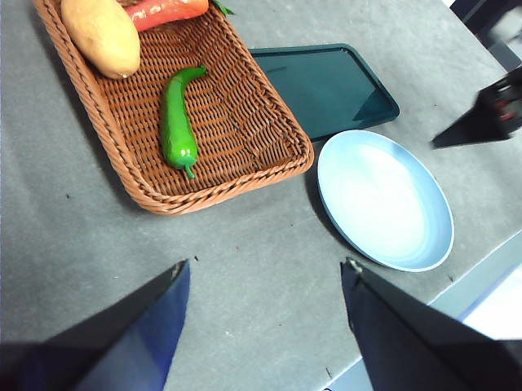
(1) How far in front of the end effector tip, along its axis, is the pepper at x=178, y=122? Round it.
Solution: 25 centimeters
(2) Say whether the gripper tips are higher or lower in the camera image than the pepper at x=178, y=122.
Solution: lower
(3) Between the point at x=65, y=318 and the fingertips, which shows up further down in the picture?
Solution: the point at x=65, y=318
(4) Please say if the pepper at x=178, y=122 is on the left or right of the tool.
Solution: left
